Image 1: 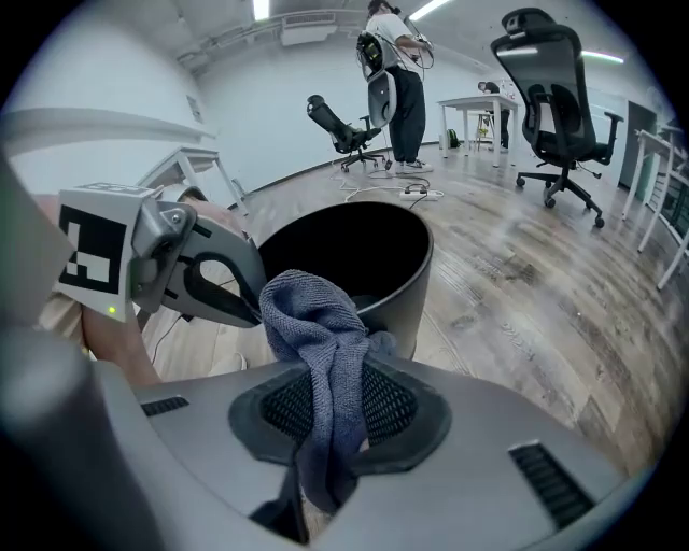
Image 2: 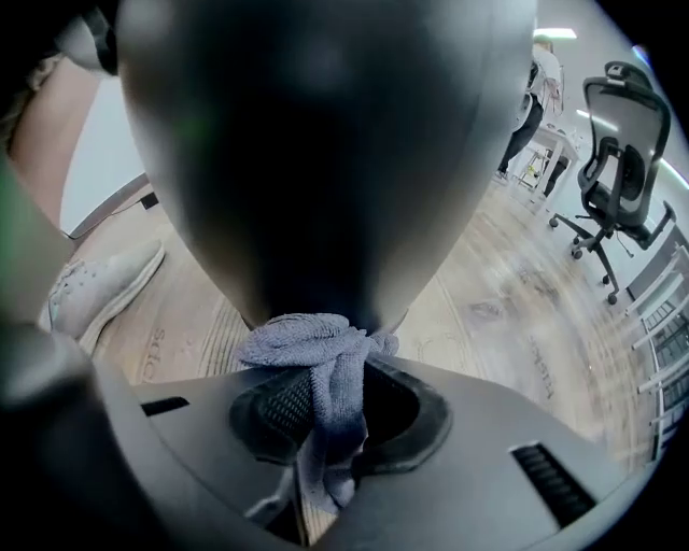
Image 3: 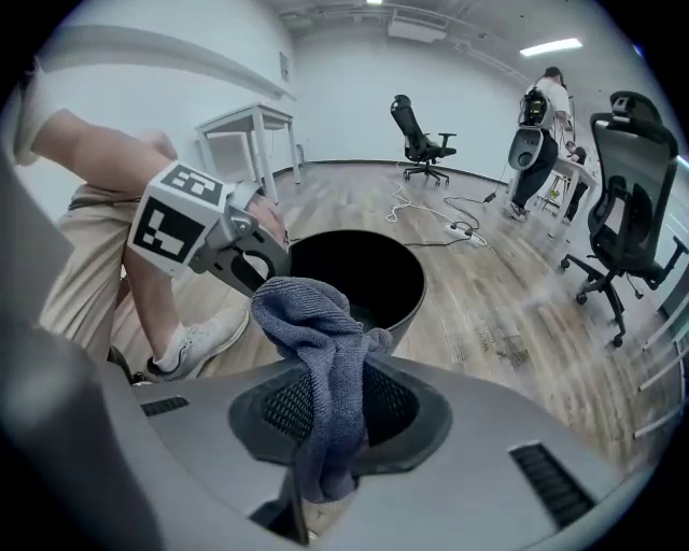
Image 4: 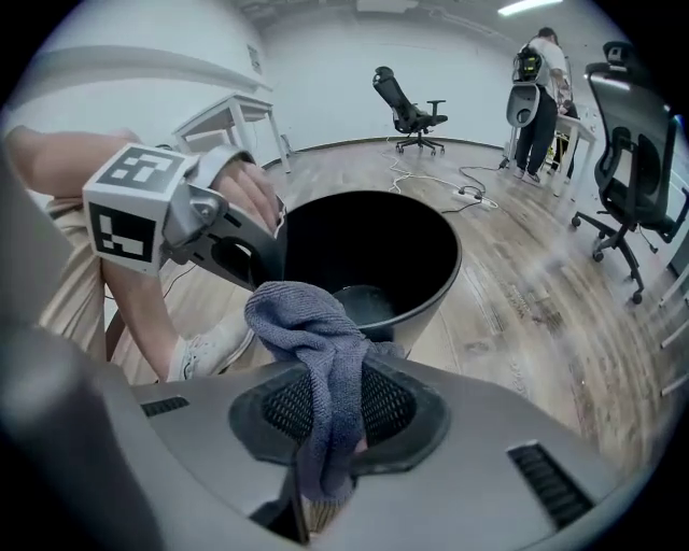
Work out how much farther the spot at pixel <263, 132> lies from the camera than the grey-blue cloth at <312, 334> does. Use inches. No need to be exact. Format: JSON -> {"value_in": 76}
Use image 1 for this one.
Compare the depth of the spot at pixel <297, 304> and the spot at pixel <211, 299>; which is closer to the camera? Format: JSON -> {"value": "spot at pixel <297, 304>"}
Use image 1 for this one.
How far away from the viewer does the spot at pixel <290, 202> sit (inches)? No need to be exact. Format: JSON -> {"value_in": 58}
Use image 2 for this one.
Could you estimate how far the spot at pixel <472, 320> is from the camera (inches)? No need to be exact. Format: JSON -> {"value_in": 7}
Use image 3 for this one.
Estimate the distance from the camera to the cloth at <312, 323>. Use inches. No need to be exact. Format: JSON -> {"value_in": 4}
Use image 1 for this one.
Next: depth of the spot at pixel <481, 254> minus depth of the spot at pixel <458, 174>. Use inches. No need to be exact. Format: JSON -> {"value_in": -26}
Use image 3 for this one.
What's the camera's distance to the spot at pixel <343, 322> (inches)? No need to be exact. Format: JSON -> {"value_in": 4}
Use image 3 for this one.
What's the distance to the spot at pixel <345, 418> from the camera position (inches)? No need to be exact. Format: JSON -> {"value_in": 3}
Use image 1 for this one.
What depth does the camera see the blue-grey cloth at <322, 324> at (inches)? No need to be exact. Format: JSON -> {"value_in": 4}
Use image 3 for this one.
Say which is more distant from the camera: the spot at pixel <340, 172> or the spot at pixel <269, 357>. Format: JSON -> {"value": "spot at pixel <340, 172>"}
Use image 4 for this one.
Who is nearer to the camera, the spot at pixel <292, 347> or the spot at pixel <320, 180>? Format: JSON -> {"value": "spot at pixel <292, 347>"}
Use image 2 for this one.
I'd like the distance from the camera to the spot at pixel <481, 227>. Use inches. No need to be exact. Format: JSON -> {"value_in": 14}
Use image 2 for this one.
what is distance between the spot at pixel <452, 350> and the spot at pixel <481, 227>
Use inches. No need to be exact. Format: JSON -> {"value_in": 15}
